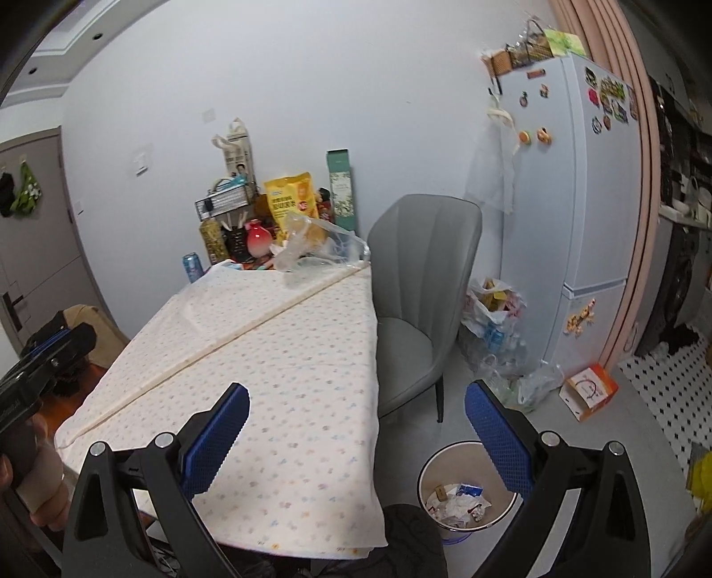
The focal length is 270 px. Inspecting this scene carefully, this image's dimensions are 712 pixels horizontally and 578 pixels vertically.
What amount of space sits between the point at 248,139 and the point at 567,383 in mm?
1850

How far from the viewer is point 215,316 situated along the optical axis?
2.131 ft

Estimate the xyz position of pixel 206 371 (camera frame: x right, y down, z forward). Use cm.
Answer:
(-29.4, 13.1, 46.8)

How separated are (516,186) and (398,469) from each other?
1.280 m

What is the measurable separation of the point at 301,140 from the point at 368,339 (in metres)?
0.962

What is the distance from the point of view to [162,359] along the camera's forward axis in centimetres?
51.2

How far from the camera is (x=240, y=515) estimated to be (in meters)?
0.230

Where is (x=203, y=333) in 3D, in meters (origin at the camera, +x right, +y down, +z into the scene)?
(-0.371, 0.069, 0.588)

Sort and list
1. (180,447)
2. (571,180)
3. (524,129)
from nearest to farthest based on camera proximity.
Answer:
(180,447) → (571,180) → (524,129)

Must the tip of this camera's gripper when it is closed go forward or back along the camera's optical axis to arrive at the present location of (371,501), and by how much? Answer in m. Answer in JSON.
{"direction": "forward", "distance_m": 0.130}

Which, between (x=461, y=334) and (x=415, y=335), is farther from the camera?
(x=461, y=334)

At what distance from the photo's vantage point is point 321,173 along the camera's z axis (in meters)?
1.091

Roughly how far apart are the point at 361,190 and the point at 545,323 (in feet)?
3.248

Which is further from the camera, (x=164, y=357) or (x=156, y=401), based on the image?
(x=164, y=357)

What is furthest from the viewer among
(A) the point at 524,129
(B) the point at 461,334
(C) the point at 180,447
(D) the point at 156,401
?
(B) the point at 461,334

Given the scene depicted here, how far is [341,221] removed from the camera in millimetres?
1127

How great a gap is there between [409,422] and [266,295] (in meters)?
0.833

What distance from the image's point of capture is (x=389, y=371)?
0.823m

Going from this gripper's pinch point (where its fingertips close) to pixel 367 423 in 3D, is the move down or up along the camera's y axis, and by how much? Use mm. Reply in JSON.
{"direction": "down", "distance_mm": 125}

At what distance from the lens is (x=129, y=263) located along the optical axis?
4.130 feet

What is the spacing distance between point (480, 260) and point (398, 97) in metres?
0.881

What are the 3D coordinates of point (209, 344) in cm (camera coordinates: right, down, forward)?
(-30.8, 8.4, 51.4)

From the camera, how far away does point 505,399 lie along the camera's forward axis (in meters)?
0.969

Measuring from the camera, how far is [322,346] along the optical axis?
1.630 feet

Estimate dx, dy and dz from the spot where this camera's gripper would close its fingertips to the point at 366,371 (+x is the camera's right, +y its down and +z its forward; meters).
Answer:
(0.015, 0.070, 0.300)

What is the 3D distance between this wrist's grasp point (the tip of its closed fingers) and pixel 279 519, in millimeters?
244

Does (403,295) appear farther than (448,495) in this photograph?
Yes
